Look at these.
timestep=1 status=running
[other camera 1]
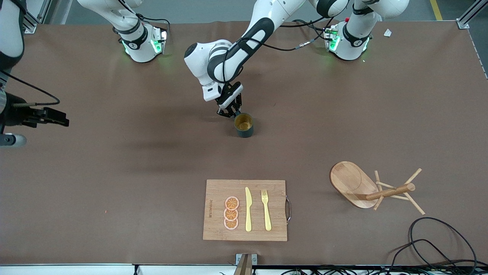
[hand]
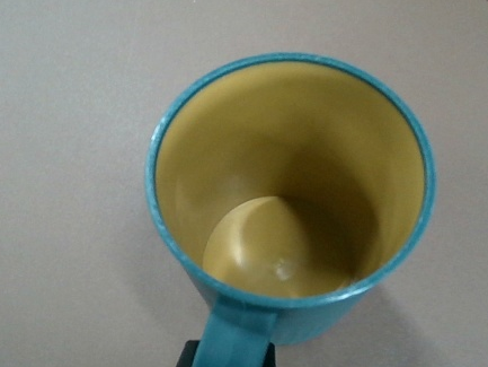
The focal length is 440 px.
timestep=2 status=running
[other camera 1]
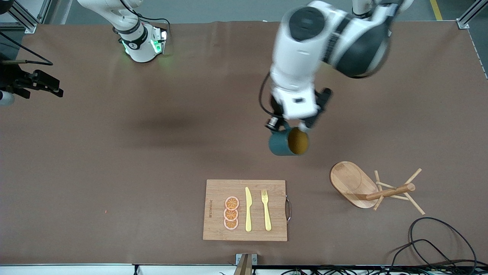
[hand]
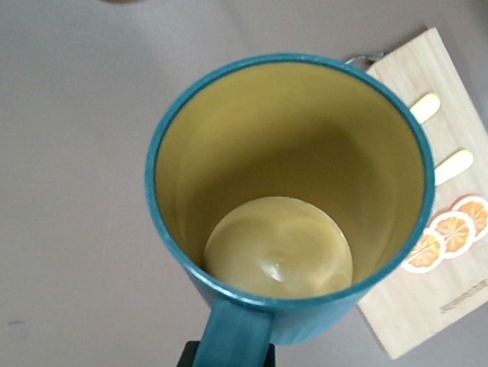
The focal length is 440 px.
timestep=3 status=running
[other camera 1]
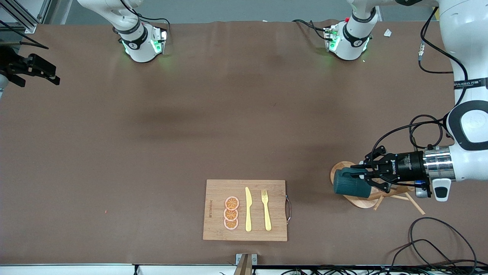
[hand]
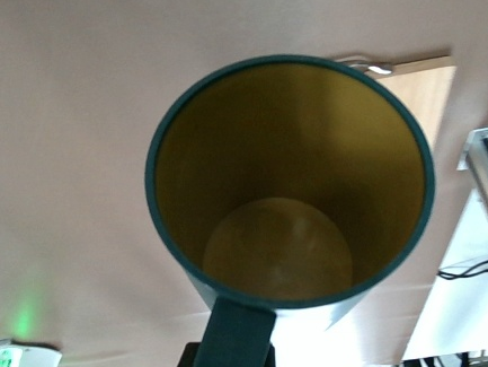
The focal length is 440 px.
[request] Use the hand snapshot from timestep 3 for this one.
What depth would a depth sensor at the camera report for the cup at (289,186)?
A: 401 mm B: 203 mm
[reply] B
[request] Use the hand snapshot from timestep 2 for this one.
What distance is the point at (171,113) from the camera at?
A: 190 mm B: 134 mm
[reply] B
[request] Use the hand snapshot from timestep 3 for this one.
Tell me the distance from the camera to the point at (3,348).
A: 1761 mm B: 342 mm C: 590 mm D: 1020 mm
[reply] D
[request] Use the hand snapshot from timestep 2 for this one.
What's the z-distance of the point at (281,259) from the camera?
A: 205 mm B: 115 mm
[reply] A
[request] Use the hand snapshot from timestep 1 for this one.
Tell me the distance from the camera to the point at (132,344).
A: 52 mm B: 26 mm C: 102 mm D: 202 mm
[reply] D
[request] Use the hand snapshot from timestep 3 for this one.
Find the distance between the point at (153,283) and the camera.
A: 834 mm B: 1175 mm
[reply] A
